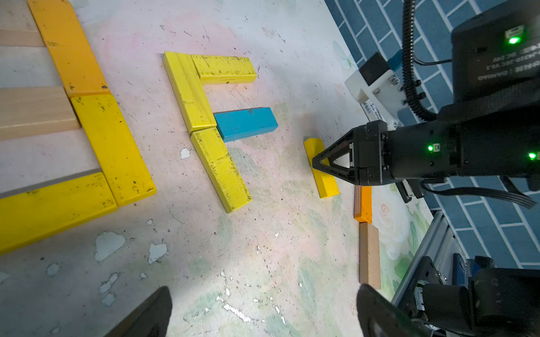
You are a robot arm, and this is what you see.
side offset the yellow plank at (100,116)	Left: 14 cm
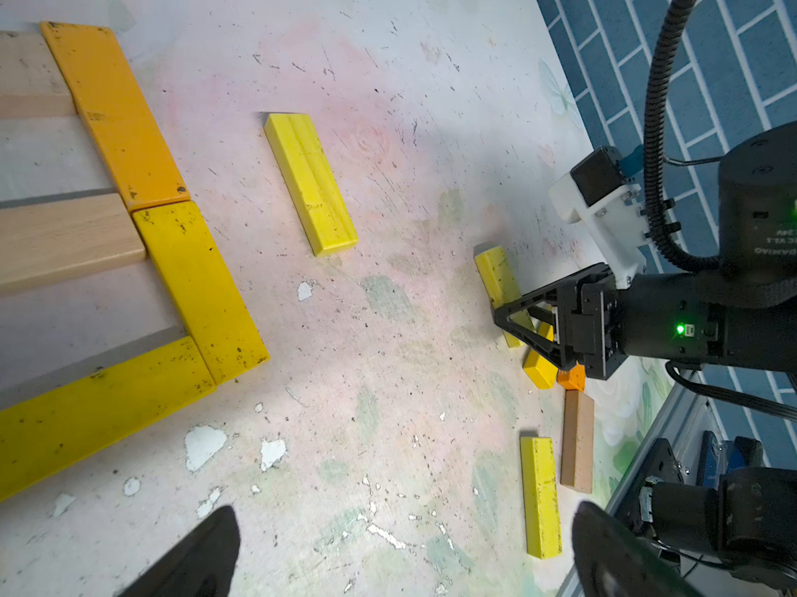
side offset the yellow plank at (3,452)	Left: 15 cm
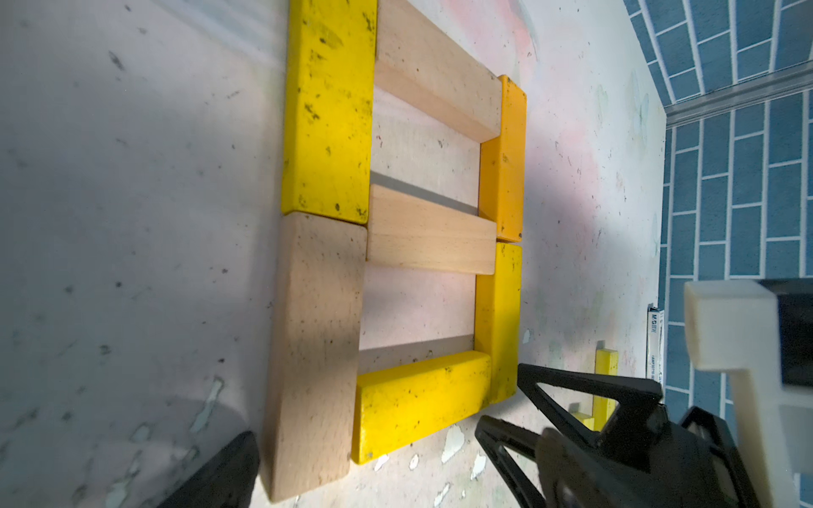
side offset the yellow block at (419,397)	Right: 1 cm
